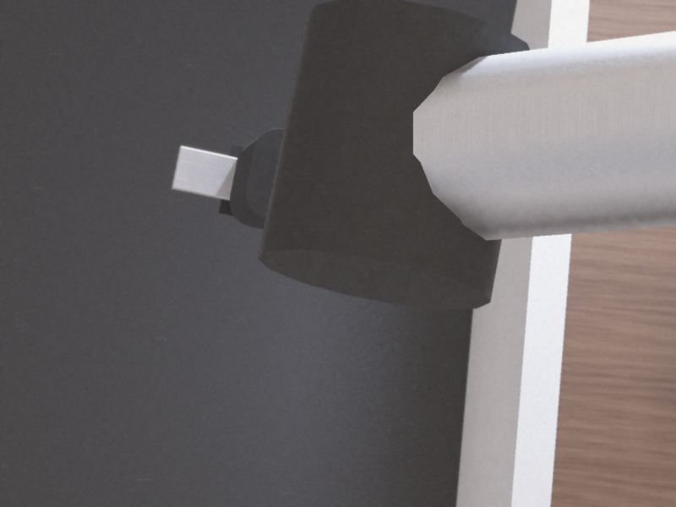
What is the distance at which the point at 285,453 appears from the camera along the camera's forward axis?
2283mm

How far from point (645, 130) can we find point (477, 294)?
0.107m

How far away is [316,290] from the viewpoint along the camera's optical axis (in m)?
2.317

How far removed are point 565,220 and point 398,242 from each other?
6.1cm

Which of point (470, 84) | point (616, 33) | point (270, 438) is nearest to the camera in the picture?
point (470, 84)

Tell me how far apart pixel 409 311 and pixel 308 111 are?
1.532m

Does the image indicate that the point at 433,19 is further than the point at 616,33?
No

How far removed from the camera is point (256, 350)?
230.6cm

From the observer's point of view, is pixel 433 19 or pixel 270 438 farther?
pixel 270 438

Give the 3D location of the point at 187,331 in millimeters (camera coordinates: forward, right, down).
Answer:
(2312, -167, 86)

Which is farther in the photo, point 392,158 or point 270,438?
point 270,438

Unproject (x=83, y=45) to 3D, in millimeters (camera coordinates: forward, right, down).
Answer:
(2378, -290, -237)

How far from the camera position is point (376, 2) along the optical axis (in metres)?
0.778

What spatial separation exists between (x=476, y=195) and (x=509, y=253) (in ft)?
2.220

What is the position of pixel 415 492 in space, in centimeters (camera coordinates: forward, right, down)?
(227.2, 8.4, 25.9)

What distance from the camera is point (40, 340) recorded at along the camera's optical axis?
7.592ft

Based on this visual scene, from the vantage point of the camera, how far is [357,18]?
780 millimetres

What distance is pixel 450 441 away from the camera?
2.281 metres

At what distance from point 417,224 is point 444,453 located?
1.539 meters

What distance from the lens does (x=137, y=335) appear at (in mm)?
2312

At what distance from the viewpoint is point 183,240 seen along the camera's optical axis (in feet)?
7.650

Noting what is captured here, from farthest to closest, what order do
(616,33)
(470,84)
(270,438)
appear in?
(270,438) > (616,33) > (470,84)

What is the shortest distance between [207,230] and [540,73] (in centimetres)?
160.5
